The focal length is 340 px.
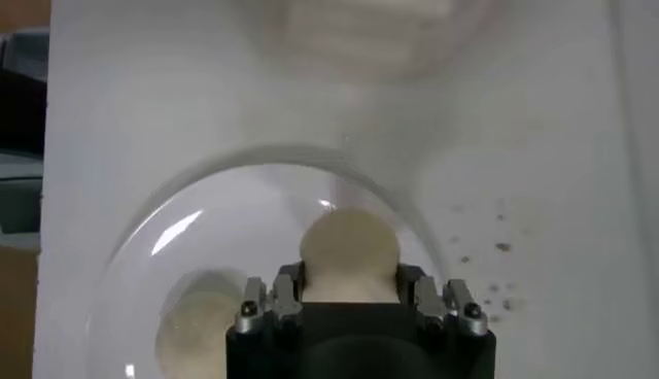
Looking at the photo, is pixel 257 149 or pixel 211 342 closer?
pixel 211 342

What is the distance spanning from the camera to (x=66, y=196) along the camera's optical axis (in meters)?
0.332

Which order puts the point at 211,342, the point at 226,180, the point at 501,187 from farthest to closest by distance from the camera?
the point at 501,187 > the point at 226,180 > the point at 211,342

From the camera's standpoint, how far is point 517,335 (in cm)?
35.0

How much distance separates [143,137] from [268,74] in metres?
0.144

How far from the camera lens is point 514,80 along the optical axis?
37.7 cm

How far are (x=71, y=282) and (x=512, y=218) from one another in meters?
0.452

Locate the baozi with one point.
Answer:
[347,249]

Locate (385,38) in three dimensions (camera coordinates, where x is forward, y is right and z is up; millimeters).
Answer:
(373, 58, 169)

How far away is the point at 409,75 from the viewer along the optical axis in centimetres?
37.0

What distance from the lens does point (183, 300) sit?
312 millimetres

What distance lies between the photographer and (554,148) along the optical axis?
37.1 centimetres

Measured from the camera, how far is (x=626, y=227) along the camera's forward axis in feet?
1.197

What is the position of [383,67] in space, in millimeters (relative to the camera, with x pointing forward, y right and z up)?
(369, 55, 135)

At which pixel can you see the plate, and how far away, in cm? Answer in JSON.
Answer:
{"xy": [155, 268], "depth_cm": 32.2}

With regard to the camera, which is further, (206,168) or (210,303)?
(206,168)

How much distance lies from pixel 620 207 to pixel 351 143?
0.996ft

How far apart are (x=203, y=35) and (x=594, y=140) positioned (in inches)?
17.56

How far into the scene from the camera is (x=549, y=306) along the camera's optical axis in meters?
0.355
